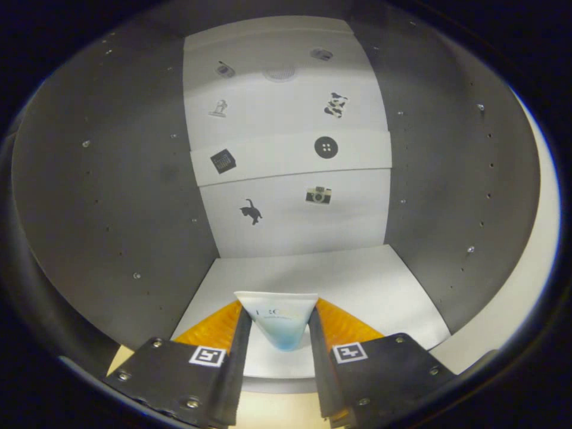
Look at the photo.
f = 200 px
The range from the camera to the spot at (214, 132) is 29.4 centimeters.
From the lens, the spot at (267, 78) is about 25.8 centimeters away.
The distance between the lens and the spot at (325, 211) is 34.4 centimeters.
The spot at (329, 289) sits 26.0 centimeters from the camera.
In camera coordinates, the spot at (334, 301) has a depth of 23.4 centimeters.
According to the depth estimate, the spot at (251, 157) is 31.1 centimeters from the camera.
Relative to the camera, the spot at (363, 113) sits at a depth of 27.7 centimeters.
